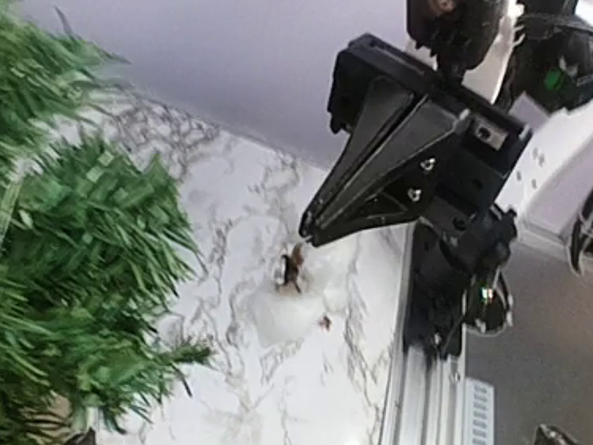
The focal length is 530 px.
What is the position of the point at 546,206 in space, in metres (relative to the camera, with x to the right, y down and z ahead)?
(0.391, -0.021, 0.774)

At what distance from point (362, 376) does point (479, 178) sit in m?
0.320

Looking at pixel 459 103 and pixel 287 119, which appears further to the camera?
pixel 287 119

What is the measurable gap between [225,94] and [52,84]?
648 millimetres

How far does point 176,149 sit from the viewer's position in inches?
25.96

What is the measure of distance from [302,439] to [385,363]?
0.422 ft

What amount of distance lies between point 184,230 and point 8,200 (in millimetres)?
77

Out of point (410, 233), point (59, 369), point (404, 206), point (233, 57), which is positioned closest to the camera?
point (59, 369)

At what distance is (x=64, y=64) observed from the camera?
149 millimetres

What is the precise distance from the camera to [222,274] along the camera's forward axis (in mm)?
550

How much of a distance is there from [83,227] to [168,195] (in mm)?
38

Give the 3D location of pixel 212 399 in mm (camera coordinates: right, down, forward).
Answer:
(-74, 157, 453)

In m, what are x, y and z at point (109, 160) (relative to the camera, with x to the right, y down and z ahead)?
(-0.080, -0.026, 0.219)

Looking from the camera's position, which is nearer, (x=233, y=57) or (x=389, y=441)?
(x=389, y=441)

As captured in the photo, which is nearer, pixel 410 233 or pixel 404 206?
pixel 404 206

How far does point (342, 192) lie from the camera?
0.710 ft

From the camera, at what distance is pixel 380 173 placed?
219 mm

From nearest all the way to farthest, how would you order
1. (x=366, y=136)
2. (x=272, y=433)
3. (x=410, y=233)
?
(x=366, y=136) < (x=272, y=433) < (x=410, y=233)

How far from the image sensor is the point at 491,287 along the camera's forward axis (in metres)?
0.653

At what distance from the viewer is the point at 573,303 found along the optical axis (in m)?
0.689

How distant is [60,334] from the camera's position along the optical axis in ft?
0.510

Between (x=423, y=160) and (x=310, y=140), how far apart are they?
575 mm

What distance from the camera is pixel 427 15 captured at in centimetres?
19.4
